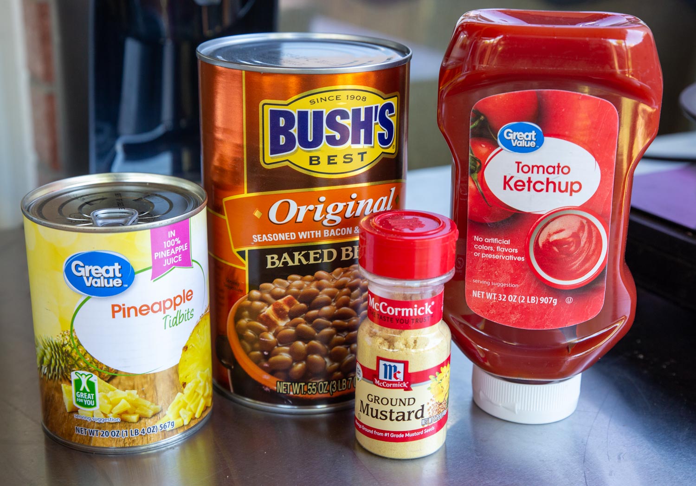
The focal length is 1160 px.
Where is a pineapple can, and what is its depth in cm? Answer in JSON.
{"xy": [119, 309], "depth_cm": 53.5}
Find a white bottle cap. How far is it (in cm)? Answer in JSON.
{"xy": [525, 399], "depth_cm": 58.8}
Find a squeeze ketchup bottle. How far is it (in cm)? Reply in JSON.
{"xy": [544, 196], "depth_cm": 54.7}
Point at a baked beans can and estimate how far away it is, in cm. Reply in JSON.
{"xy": [294, 206], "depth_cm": 56.1}
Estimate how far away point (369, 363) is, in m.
0.551
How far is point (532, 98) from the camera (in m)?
0.538
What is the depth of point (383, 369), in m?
0.547
